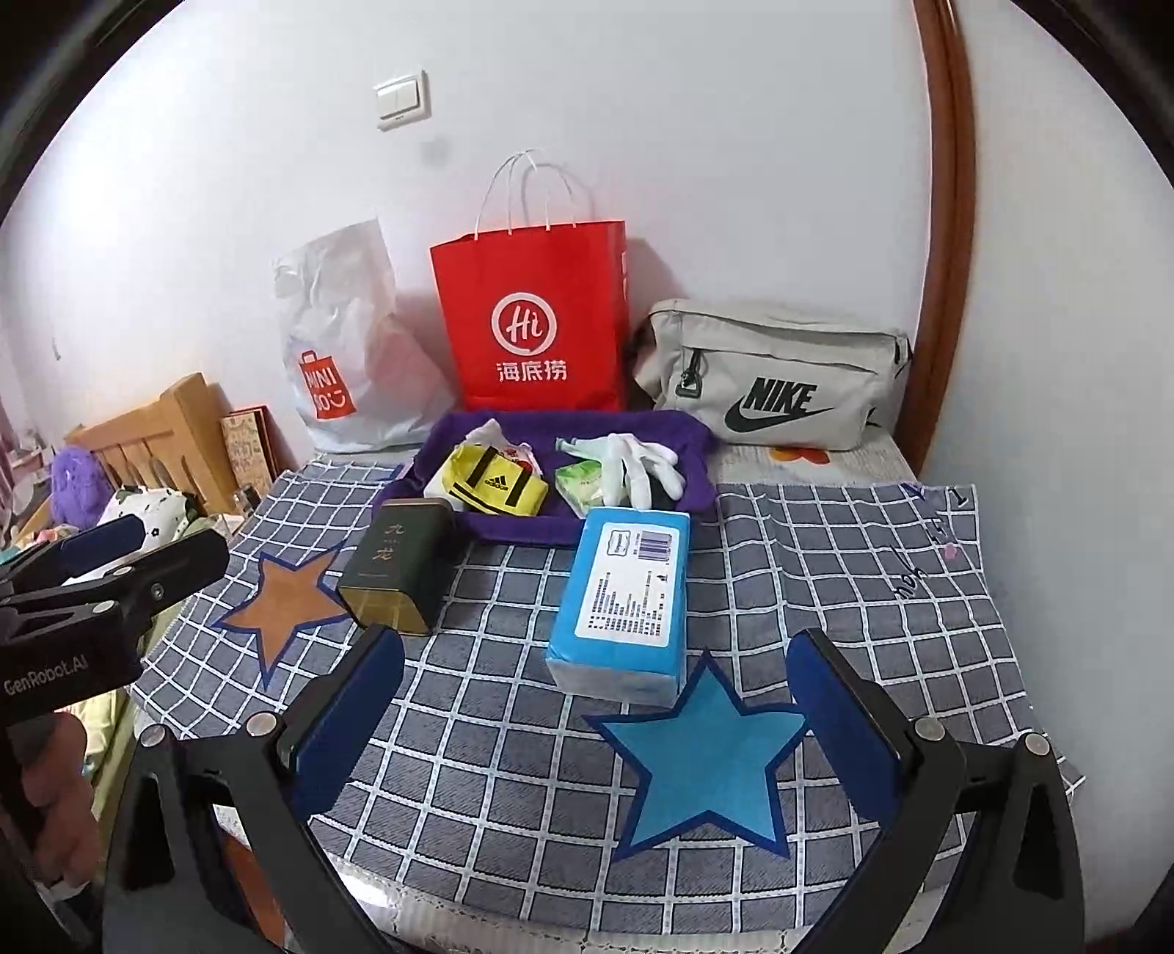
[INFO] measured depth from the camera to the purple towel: 513 mm
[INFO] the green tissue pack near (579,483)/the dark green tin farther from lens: the green tissue pack
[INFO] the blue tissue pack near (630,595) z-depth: 322 mm
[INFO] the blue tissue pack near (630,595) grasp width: 91 mm
